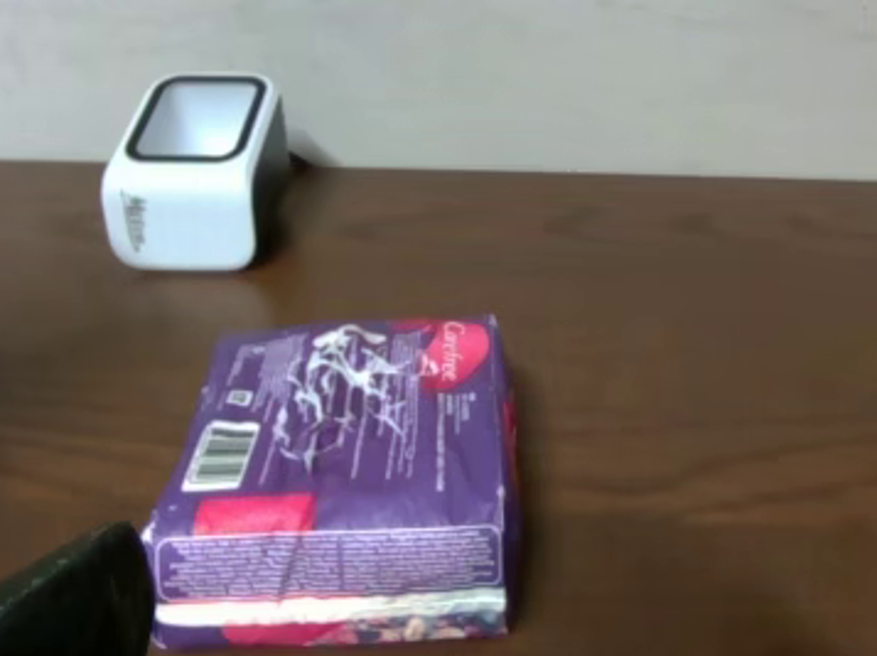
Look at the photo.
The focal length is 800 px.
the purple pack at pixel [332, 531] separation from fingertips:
16.5 cm
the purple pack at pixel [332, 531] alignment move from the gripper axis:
6.3 cm left, 9.6 cm down
